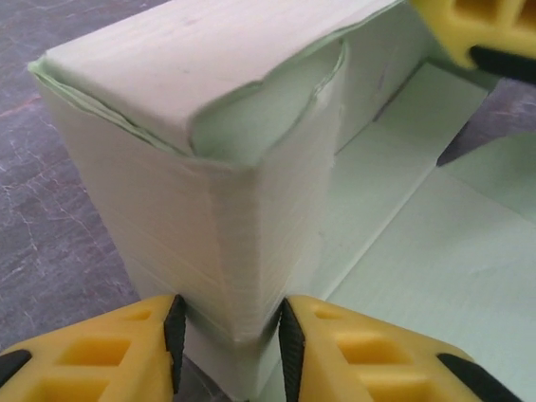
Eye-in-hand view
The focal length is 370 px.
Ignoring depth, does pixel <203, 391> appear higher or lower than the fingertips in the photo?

lower

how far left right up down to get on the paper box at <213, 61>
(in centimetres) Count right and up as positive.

(-0.3, 6.3)

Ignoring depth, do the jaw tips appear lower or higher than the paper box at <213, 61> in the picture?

lower

